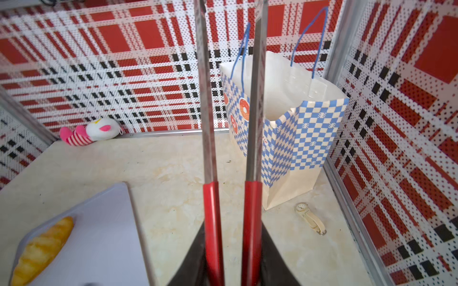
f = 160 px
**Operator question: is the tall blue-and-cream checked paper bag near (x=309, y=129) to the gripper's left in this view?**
nope

